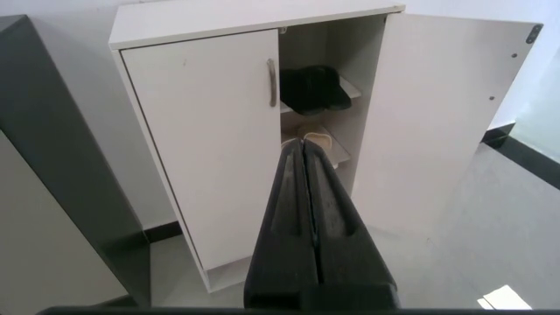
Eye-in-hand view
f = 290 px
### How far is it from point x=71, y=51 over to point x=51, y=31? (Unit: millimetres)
I get 51 millimetres.

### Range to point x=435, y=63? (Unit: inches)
About 24.2 inches.

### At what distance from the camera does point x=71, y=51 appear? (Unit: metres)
Estimated at 0.692 metres.

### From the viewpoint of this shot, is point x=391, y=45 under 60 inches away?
yes

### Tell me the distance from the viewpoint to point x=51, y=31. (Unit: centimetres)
About 65.7 centimetres from the camera.

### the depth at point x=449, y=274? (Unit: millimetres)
About 1002 millimetres from the camera.

